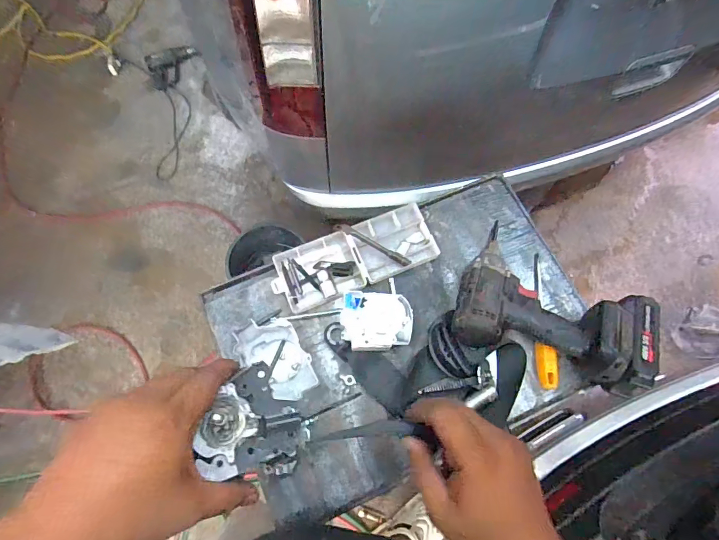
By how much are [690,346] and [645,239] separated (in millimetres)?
388

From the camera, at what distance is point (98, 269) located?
1.49 meters

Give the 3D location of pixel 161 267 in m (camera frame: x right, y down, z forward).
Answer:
(-0.720, -0.011, 1.504)

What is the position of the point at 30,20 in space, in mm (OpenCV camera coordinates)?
(-1555, -1180, 1956)

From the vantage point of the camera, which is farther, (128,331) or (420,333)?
(128,331)

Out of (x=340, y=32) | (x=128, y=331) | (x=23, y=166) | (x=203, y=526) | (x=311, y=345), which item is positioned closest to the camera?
(x=311, y=345)

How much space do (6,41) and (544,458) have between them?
2.76 m

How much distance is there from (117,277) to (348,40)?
3.675 feet

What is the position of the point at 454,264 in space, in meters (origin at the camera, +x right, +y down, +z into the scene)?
(0.134, -0.007, 0.585)

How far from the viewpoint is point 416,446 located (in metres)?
0.35

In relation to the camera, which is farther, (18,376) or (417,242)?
(18,376)

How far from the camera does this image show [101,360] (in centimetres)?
136.8

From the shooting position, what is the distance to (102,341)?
1395mm

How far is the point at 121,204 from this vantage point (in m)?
1.59

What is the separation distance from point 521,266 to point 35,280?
1.63 m

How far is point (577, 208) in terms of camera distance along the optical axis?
5.019 ft

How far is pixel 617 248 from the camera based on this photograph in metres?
1.49

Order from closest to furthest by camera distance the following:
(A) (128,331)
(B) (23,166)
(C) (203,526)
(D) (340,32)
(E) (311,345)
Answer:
(E) (311,345), (D) (340,32), (C) (203,526), (A) (128,331), (B) (23,166)

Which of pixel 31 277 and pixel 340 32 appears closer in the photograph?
pixel 340 32

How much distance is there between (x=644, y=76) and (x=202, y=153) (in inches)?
57.97

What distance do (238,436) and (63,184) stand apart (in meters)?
1.75

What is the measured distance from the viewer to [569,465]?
94.6 cm

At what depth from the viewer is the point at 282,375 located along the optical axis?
1.741 ft
